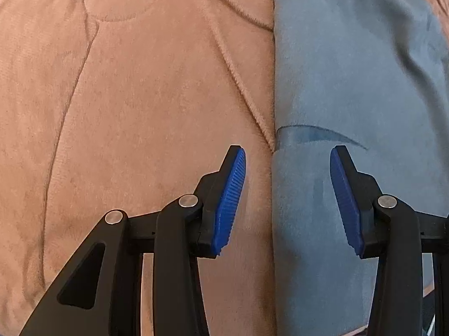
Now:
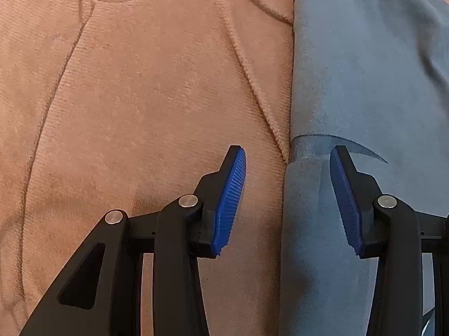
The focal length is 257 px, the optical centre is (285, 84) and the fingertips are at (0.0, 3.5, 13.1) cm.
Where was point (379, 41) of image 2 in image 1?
[355, 40]
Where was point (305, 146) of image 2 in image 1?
[287, 136]
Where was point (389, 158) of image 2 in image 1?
[369, 145]
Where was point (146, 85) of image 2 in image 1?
[148, 89]
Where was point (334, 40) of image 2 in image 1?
[311, 42]
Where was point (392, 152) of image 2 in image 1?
[373, 140]
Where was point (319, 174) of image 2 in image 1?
[303, 162]
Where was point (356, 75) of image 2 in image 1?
[334, 71]
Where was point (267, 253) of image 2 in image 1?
[261, 252]
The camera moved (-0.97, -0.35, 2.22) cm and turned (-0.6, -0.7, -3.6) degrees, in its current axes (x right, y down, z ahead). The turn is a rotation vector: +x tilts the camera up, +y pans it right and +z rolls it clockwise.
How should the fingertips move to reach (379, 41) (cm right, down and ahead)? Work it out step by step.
Match in image 1: (355, 40)
Lens distortion: too large to triangulate
Depth ≈ 19.5 cm
Right of the camera ≈ 7.6 cm
Down from the camera ≈ -3.5 cm
From the fingertips = (right, down, depth) - fingertips = (7.6, -3.5, 19.5) - (0.0, 3.5, 13.1) = (7.6, -7.0, 6.4) cm
Would the fingertips close on that exact spot? no
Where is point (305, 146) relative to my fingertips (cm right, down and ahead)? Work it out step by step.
Match in image 1: (287, 136)
Lens distortion: small
Corrected for the turn = (287, 136) rotated by (0.6, 0.7, 3.6) degrees = (287, 133)
Parallax in x = 287 - 305 = -18 px
Pixels from centre = 287 - 285 = 2 px
Depth = (focal length · move right - pixels from centre · move ahead) / parallax = (257 · (-0.97) - 2 · 2.22) / (-18) = (-249.29 - 4.44) / (-18) = -253.73 / (-18) = 14.1 cm
Right of the camera = (x - centre x) · depth / focal length = (305 - 285) · 14.1 / 257 = 1.1 cm
Down from the camera = (y - centre y) · depth / focal length = (146 - 84) · 14.1 / 257 = 3.4 cm
From the fingertips = (right, down, depth) - fingertips = (1.1, 3.4, 14.1) - (0.0, 3.5, 13.1) = (1.1, -0.1, 1.0) cm
Would the fingertips close on that exact spot? maybe
